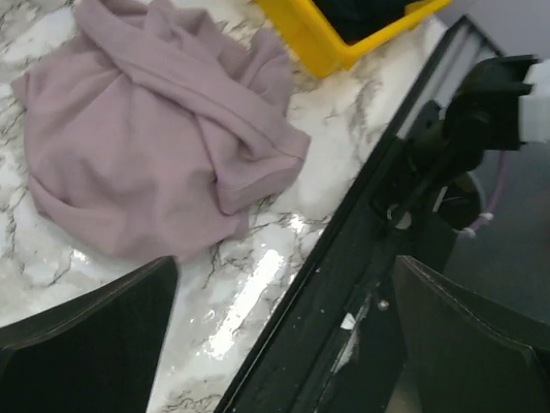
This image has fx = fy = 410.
the surface at <299, 133> distance from lens (cm)	35.6
nearer of the surface at <462, 354> and the surface at <338, 94>	surface at <462, 354>
straight-line distance the surface at <338, 94> to the surface at <535, 188> (cm)	33.5
depth at the surface at <535, 188> (cm)	56.5
